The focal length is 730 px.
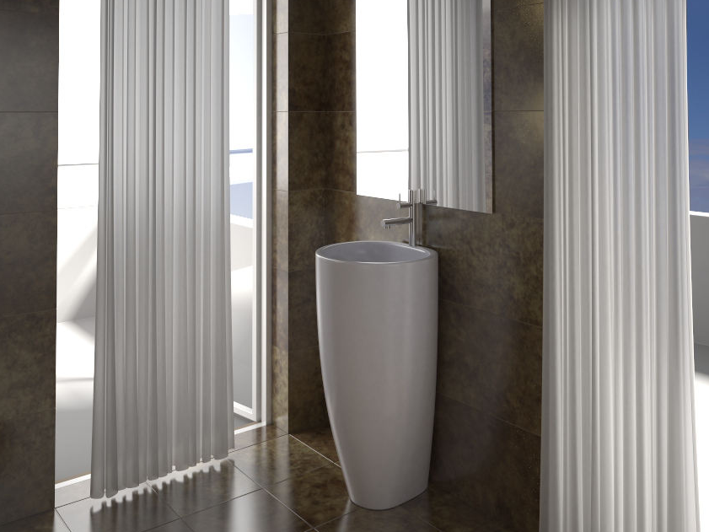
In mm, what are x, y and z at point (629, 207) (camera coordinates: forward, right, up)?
(2157, 800, 170)

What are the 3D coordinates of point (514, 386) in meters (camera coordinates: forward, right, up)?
(2.66, 0.55, -0.39)

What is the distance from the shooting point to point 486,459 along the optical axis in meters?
2.82

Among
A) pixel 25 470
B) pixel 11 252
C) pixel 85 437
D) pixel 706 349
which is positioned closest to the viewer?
pixel 11 252

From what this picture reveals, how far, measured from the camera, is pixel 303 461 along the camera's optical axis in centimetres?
324

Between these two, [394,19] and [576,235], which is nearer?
[576,235]

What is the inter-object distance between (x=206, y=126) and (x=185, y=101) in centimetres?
14

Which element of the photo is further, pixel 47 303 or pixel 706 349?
pixel 706 349

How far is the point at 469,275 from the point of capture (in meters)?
2.75

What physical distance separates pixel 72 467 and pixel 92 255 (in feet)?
7.63

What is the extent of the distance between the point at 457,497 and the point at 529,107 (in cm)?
148

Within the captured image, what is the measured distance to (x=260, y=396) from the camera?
360cm

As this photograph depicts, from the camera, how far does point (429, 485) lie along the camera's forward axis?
3.06 metres

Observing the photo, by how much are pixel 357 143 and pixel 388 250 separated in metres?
0.50

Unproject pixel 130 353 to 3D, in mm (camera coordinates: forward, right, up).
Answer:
(2882, -844, -318)

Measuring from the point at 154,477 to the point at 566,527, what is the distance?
1.51 metres

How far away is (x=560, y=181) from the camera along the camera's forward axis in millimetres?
2355

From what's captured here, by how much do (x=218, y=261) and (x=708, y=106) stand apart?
14489 millimetres

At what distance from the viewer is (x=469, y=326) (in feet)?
9.15

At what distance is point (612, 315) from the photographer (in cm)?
230

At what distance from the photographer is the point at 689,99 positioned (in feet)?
48.8

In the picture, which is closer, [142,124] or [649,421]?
[649,421]

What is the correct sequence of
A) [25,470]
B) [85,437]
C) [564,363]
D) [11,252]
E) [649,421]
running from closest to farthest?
[649,421]
[564,363]
[11,252]
[25,470]
[85,437]
